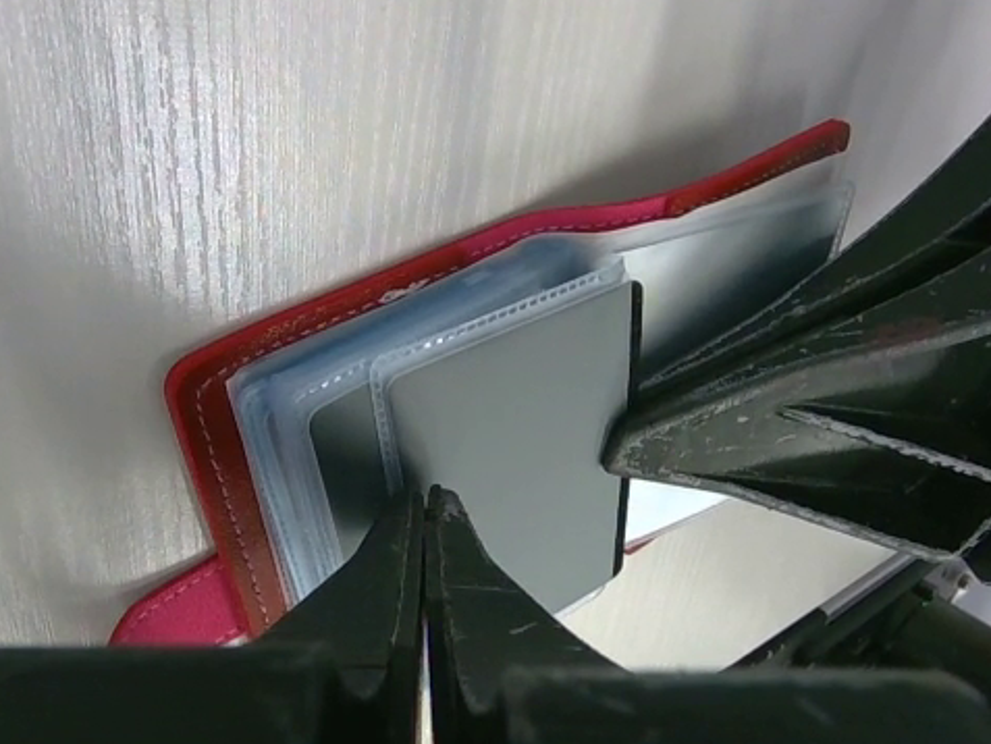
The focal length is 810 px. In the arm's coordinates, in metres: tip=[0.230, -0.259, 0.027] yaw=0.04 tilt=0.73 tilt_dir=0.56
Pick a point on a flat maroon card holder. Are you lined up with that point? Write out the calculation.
Flat maroon card holder: pixel (206, 452)
Spot straight below the gripper: (372, 469)
Offset right in the image ≈ -0.034 m
Offset up in the image ≈ 0.020 m
Image right, in the arm's axes = (cos(yaw), sin(yaw)) = (cos(0.04), sin(0.04)) = (0.999, 0.040)
Image up, in the arm's axes = (-sin(yaw), cos(yaw)) = (-0.040, 0.999)
Move = offset right * image right + offset up * image up = -0.034 * (0.999, 0.040) + 0.020 * (-0.040, 0.999) = (-0.035, 0.019) m
New position = tip + move = (0.230, -0.259) + (-0.035, 0.019) = (0.195, -0.240) m
Length of the move = sqrt((-0.035)^2 + 0.019^2) = 0.040 m
Lined up (within 0.02 m)? 0.040 >= 0.02, so no
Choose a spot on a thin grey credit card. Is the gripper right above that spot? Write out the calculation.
Thin grey credit card: pixel (514, 447)
Spot straight below the gripper: (372, 469)
Offset right in the image ≈ 0.022 m
Offset up in the image ≈ 0.005 m
Image right, in the arm's axes = (cos(yaw), sin(yaw)) = (cos(0.04), sin(0.04)) = (0.999, 0.040)
Image up, in the arm's axes = (-sin(yaw), cos(yaw)) = (-0.040, 0.999)
Move = offset right * image right + offset up * image up = 0.022 * (0.999, 0.040) + 0.005 * (-0.040, 0.999) = (0.022, 0.006) m
New position = tip + move = (0.230, -0.259) + (0.022, 0.006) = (0.252, -0.253) m
Length of the move = sqrt(0.022^2 + 0.006^2) = 0.023 m
Lined up (within 0.02 m)? 0.023 >= 0.02, so no
